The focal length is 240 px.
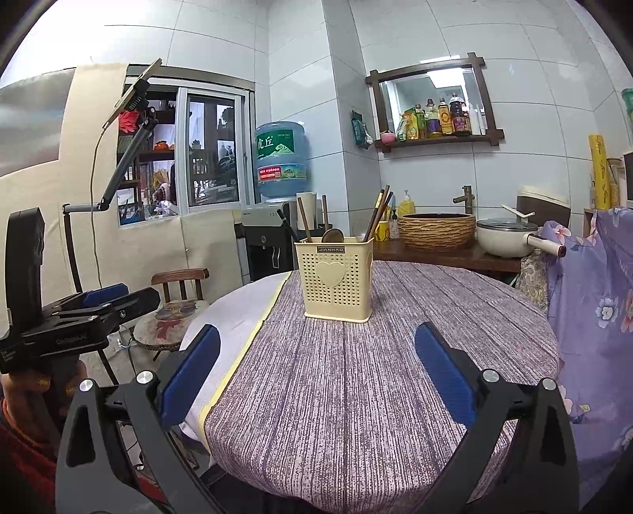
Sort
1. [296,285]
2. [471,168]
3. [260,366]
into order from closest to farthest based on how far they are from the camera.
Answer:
[260,366] < [296,285] < [471,168]

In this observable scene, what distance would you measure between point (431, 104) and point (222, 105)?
1.178m

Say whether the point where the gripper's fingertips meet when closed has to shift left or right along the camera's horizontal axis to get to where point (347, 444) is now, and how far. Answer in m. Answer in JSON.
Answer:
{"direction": "right", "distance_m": 0.029}

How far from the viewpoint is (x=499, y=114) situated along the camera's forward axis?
0.854m

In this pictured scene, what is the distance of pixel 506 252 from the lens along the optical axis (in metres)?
0.692

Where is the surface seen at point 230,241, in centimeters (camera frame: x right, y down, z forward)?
(-44.9, -7.6, 122.1)

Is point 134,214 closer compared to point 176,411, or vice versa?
point 176,411

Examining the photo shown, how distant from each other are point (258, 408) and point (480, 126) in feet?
4.625

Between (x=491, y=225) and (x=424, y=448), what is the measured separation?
857 millimetres

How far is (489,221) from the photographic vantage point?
801mm

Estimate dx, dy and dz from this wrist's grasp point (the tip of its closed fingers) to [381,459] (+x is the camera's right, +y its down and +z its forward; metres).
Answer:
(0.060, 0.154, 0.032)

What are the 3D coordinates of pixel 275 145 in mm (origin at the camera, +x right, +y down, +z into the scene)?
(-194, -523, 1058)

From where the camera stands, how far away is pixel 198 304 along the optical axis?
2.791 ft

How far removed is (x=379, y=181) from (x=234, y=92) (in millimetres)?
1030

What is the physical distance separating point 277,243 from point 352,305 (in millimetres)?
728

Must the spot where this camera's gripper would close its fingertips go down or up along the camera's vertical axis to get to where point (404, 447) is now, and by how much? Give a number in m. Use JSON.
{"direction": "down", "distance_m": 0.150}

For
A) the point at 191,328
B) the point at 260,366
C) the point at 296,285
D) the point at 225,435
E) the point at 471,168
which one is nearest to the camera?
the point at 225,435

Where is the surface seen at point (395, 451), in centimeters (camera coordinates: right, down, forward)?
(7.5, 18.7, 16.7)

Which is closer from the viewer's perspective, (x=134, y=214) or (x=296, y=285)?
(x=296, y=285)

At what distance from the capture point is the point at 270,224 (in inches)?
43.30

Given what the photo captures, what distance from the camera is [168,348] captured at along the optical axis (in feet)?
1.961

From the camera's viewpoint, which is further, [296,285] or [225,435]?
[296,285]

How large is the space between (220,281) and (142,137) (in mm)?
930

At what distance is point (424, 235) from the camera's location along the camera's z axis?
0.927 m

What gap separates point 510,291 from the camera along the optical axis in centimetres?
45.6

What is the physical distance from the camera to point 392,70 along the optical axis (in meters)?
1.119

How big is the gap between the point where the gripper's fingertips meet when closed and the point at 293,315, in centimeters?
38.2
